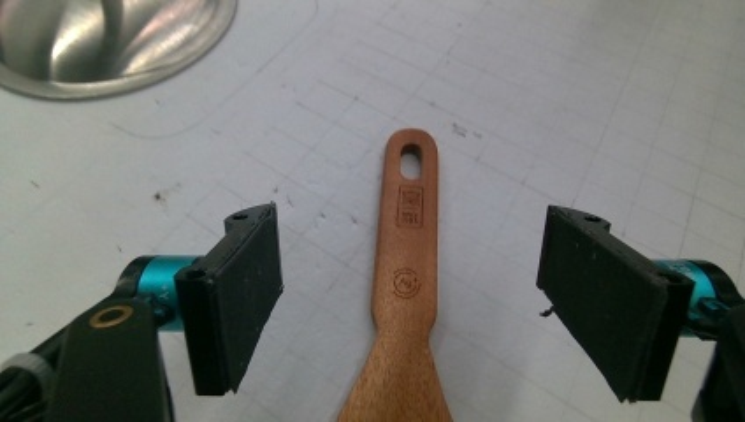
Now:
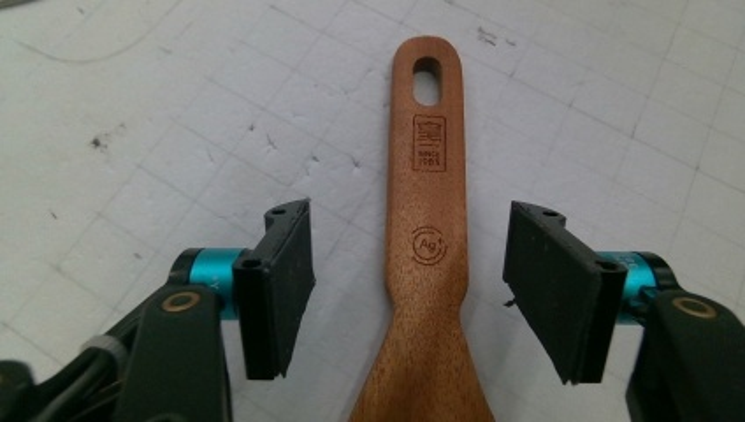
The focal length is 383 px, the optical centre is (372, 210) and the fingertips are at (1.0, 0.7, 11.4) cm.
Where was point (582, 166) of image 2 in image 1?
[532, 229]
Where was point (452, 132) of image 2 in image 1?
[428, 199]
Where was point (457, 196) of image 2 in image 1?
[430, 247]
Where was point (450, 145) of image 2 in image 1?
[426, 208]
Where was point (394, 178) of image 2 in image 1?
[382, 231]
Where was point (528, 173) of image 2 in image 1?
[488, 233]
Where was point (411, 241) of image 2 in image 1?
[393, 279]
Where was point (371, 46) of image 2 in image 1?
[370, 134]
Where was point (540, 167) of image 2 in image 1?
[498, 229]
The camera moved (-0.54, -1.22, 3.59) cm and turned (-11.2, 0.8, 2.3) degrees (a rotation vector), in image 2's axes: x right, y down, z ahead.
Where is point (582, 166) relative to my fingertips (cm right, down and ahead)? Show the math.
In image 1: (532, 229)
Lens distortion: small
Without the rotation = (532, 229) rotated by (11.2, -0.8, -2.3) degrees = (527, 147)
Disparity in x = 527 − 582 = -55 px
Pixels from centre = 527 − 372 = 155 px
Depth = (focal length × move right − pixels from centre × move ahead) ÷ disparity = (383 × (-0.54) − 155 × 3.59) ÷ (-55) = (-206.82 − 556.45) ÷ (-55) = -763.27 ÷ (-55) = 13.9 cm
Right of the camera = (x − centre x) × depth ÷ focal length = (582 − 372) × 13.9 ÷ 383 = 7.6 cm
Down from the camera = (y − centre y) × depth ÷ focal length = (166 − 210) × 13.9 ÷ 383 = -1.6 cm
From the fingertips = (right, down, depth) − fingertips = (7.6, -1.6, 13.9) − (1.0, 0.7, 11.4) = (6.6, -2.3, 2.5) cm
Is that point where the fingertips would close? no
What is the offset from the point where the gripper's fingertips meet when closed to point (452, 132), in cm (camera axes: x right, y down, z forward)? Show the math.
In image 1: (428, 199)
Lens distortion: small
Without the rotation = (428, 199) rotated by (11.2, -0.8, -2.3) degrees = (422, 121)
Disparity in x = 422 − 452 = -30 px
Pixels from centre = 422 − 372 = 50 px
Depth = (focal length × move right − pixels from centre × move ahead) ÷ disparity = (383 × (-0.54) − 50 × 3.59) ÷ (-30) = (-206.82 − 179.5) ÷ (-30) = -386.32 ÷ (-30) = 12.9 cm
Right of the camera = (x − centre x) × depth ÷ focal length = (452 − 372) × 12.9 ÷ 383 = 2.7 cm
Down from the camera = (y − centre y) × depth ÷ focal length = (132 − 210) × 12.9 ÷ 383 = -2.6 cm
From the fingertips = (right, down, depth) − fingertips = (2.7, -2.6, 12.9) − (1.0, 0.7, 11.4) = (1.7, -3.3, 1.5) cm
Is that point where the fingertips would close? no
